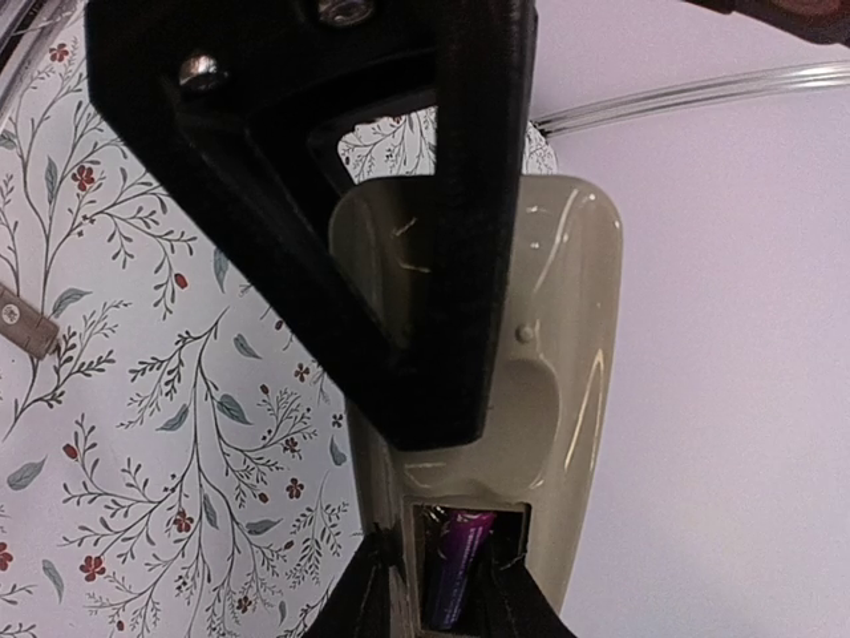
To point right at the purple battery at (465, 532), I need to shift 0.6 centimeters right and 1.7 centimeters up.
